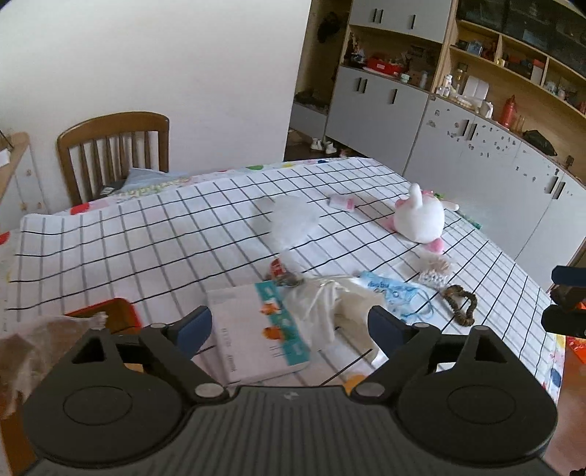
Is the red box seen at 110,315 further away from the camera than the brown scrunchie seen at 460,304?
No
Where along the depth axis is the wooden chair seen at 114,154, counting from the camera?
86.6cm from the camera.
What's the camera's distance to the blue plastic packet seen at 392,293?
Looks like 35.9cm.
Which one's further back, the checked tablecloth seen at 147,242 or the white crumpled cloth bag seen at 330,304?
The checked tablecloth, by depth.
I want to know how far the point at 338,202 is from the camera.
Approximately 52.7cm.
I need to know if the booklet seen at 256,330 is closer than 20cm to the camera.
No
